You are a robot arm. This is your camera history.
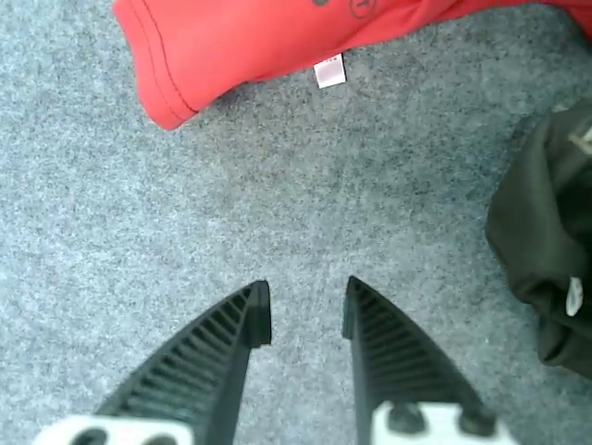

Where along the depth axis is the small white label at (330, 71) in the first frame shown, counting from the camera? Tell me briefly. Approximately 21.2 cm.
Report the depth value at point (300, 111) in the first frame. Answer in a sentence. It's roughly 21.7 cm from the lens.
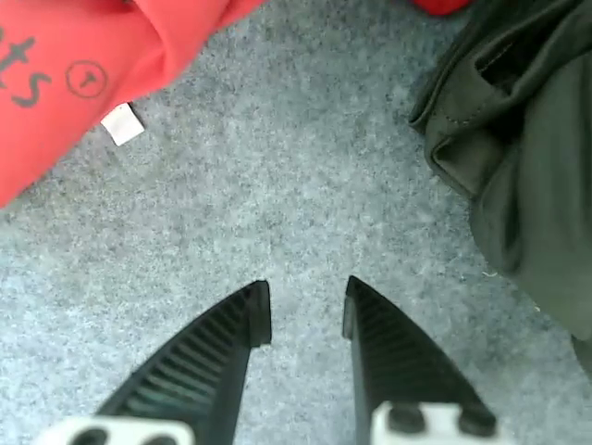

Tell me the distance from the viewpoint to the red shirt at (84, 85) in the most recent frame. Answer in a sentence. I'd estimate 12.6 cm.
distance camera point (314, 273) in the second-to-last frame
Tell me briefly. About 22.6 cm.
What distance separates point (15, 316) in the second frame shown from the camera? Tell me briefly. Roughly 20.8 cm from the viewpoint.
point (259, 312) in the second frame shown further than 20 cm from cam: no
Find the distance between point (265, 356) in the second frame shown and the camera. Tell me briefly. Estimated at 21.8 cm.
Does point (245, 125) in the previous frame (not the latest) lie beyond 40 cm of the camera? no
